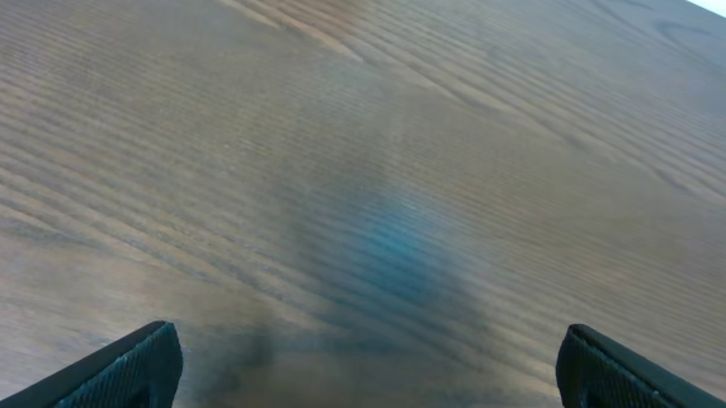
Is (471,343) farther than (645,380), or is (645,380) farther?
(471,343)

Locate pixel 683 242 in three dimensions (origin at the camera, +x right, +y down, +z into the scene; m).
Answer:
(0.223, 0.026, 0.282)

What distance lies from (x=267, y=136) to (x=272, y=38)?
8.3cm

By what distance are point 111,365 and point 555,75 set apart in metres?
0.366

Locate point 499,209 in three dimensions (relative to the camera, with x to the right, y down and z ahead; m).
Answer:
(0.084, 0.003, 0.252)

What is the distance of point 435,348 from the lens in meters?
0.197

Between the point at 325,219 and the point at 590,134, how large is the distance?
22.7 cm

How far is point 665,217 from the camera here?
28.9 centimetres

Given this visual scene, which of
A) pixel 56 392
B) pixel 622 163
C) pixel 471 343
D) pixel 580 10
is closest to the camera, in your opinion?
pixel 56 392

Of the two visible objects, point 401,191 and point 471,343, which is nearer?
point 471,343

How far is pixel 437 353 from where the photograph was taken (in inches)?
7.73

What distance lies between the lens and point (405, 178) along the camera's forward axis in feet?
0.801

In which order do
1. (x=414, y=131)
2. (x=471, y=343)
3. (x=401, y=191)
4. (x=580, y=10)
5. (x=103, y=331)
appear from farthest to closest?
(x=580, y=10) → (x=414, y=131) → (x=401, y=191) → (x=471, y=343) → (x=103, y=331)

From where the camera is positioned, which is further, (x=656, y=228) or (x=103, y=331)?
(x=656, y=228)

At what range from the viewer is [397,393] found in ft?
0.600

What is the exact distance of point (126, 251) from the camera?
183 mm

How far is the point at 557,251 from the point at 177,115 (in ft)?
0.766

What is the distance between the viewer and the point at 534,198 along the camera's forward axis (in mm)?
264

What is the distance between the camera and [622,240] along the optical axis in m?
0.266

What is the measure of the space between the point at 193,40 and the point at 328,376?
0.697 ft

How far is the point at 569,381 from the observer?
9.1 centimetres

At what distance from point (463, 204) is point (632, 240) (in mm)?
123

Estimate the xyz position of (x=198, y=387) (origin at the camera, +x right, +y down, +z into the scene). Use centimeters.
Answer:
(-6.5, 7.2, 16.4)
